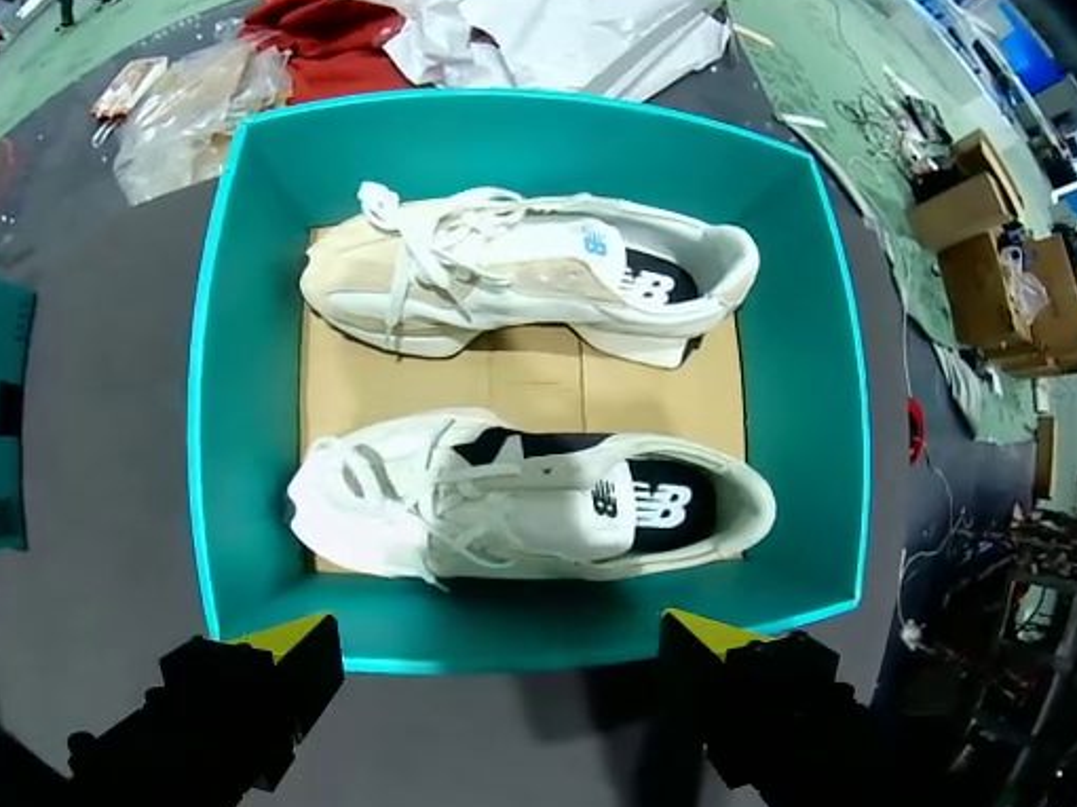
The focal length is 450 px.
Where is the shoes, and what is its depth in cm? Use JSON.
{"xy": [533, 503], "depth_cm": 22.8}
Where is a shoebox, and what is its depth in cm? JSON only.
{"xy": [248, 396], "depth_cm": 22.6}
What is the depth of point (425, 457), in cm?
24.3
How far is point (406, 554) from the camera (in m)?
0.239
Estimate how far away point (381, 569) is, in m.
0.252
